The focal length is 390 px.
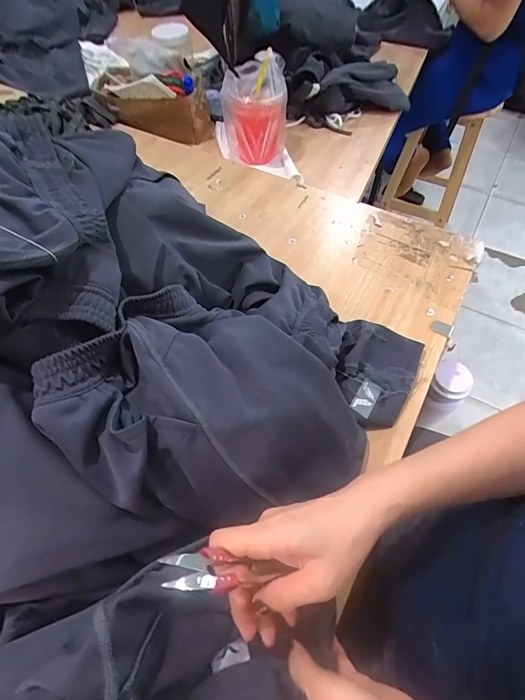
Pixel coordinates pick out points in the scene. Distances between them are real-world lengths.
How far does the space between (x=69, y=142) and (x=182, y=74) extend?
53.0cm

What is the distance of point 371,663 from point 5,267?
459mm

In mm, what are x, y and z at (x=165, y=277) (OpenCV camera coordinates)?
(-104, -78, 416)

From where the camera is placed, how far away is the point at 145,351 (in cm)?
32.8

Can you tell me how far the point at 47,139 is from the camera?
39.2 centimetres

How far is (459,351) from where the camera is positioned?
139.7cm

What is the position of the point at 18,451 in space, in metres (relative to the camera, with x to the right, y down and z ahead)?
(-0.176, 0.073, 0.279)

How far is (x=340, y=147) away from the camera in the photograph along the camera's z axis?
86.0 cm

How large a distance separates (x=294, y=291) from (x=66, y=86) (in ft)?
2.859

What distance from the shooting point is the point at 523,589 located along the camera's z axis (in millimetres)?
231

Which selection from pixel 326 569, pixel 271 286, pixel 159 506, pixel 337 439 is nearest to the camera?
pixel 326 569

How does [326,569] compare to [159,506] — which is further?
[159,506]

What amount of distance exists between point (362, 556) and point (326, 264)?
17.93 inches

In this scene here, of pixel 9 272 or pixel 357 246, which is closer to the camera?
pixel 9 272

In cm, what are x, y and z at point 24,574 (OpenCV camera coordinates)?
(-17.0, 16.0, 27.7)

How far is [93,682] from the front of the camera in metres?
0.240

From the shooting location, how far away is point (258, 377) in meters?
0.343

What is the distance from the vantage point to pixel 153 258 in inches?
16.01

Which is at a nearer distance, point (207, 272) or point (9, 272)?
point (9, 272)

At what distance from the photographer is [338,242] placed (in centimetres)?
64.1

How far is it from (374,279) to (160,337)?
372 mm

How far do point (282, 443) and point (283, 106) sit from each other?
0.701 meters

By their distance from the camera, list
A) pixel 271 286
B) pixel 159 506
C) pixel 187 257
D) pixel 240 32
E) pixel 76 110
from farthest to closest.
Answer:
pixel 240 32
pixel 76 110
pixel 271 286
pixel 187 257
pixel 159 506
